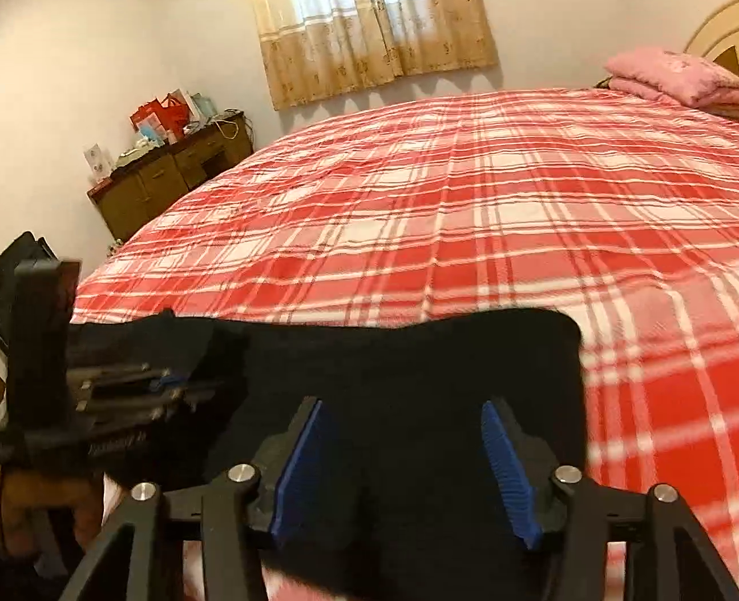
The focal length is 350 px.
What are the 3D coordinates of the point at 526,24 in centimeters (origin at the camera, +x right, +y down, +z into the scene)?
(90.5, -171.5, 149.2)

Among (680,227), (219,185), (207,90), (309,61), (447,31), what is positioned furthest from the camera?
(207,90)

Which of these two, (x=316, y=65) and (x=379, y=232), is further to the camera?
(x=316, y=65)

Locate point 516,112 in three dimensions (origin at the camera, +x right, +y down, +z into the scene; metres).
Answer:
(0.356, -0.478, 0.733)

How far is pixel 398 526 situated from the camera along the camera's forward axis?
0.120 meters

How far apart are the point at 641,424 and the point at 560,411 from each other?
0.042 meters

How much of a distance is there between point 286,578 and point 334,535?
4.0 cm

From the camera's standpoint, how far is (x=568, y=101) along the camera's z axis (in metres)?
0.804

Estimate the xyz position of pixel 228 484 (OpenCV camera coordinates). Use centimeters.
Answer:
(-3.5, 4.3, 7.1)

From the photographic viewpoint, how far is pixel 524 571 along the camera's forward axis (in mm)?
87

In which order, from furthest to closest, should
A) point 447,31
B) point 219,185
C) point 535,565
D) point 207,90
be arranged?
point 207,90 → point 447,31 → point 219,185 → point 535,565

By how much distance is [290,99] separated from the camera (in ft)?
7.081

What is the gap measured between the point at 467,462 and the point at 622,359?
98 mm

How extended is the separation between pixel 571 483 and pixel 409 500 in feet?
0.267

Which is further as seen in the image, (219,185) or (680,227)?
(219,185)

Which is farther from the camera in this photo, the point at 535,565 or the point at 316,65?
the point at 316,65

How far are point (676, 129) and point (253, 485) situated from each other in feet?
2.850

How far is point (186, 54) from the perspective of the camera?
205.5 centimetres

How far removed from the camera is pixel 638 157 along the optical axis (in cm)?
36.6

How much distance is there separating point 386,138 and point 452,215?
488mm

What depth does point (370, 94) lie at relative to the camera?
2082mm

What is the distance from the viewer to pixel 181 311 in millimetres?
346

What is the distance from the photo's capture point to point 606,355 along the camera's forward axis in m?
0.151
